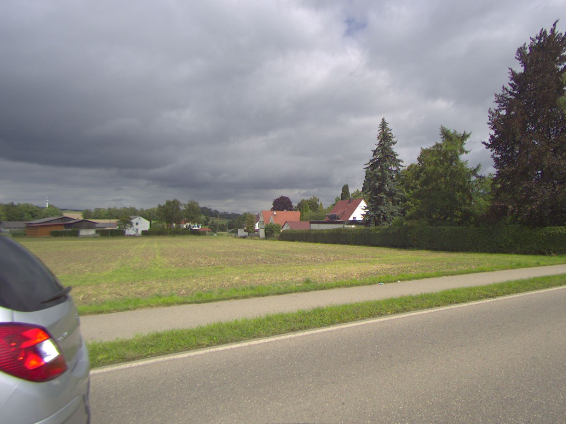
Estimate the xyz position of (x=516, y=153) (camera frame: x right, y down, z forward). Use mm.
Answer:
(22018, -5306, 31444)

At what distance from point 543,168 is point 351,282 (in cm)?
2692

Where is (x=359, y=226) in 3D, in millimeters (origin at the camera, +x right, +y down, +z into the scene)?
(12690, 2326, 56213)

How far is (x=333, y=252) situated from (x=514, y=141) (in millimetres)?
21834

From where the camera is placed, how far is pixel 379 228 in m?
50.7

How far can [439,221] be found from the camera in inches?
1714

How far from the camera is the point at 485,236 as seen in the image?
111 feet

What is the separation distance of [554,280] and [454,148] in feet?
130

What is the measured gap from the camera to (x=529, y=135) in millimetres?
30362

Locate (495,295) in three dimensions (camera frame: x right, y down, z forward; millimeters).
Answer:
(4374, 1644, 6884)

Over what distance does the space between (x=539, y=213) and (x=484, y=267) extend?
2314 cm

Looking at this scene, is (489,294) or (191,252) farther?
(489,294)

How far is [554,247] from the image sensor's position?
2708 cm

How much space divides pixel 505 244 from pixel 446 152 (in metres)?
16.7

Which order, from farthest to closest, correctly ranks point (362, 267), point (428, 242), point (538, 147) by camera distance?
point (428, 242) > point (538, 147) > point (362, 267)

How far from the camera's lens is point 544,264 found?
16.5 meters

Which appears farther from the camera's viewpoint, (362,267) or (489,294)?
(362,267)

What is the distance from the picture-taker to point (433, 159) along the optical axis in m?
44.1

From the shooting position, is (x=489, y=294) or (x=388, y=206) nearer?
(x=489, y=294)

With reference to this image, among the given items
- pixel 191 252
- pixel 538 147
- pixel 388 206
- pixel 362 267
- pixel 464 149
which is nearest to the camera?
pixel 191 252

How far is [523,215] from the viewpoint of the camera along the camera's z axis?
35171 mm

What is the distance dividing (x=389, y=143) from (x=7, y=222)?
68.3 meters

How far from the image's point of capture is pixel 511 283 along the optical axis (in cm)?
796
